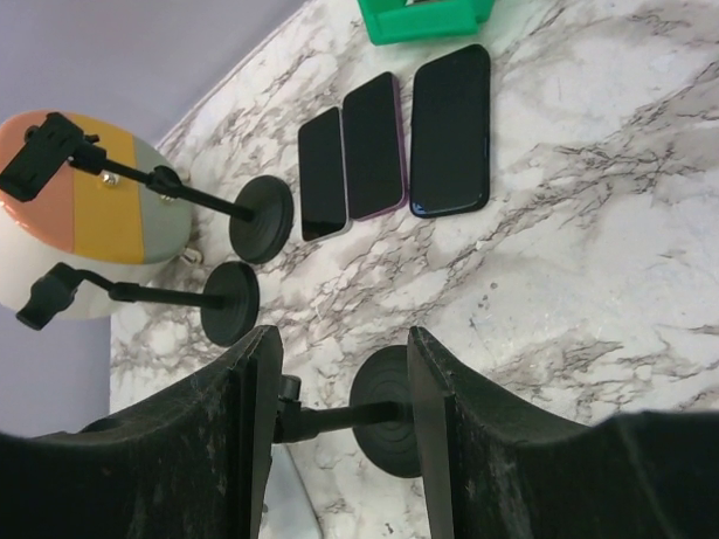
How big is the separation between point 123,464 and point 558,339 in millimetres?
329

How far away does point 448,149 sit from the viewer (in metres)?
0.41

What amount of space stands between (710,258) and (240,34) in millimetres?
621

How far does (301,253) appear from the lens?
0.53 m

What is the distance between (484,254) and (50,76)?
67.8 centimetres

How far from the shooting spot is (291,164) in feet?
1.85

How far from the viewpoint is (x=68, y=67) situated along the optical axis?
654 millimetres

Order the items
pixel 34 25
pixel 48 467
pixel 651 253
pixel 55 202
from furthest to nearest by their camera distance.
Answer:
pixel 34 25
pixel 55 202
pixel 651 253
pixel 48 467

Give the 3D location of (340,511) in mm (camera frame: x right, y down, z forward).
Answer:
(-18, 233, 434)

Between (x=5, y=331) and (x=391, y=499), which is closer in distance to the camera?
(x=391, y=499)

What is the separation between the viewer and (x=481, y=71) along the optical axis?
39.6 centimetres

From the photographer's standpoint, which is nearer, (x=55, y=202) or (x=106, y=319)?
(x=55, y=202)

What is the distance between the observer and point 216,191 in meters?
0.67

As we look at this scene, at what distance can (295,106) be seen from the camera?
1.893 feet

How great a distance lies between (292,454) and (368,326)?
0.553 ft

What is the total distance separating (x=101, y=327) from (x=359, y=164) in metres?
0.68

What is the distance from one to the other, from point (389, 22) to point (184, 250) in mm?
403

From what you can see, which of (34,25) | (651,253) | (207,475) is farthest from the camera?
(34,25)

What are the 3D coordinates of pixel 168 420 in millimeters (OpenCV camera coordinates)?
(-31, 24, 73)

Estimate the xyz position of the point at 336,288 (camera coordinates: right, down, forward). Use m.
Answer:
(-0.025, 0.020, 0.483)

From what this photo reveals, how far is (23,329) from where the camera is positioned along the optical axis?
2.570ft

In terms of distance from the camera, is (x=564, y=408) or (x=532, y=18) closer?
(x=564, y=408)

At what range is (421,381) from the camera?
11.3cm
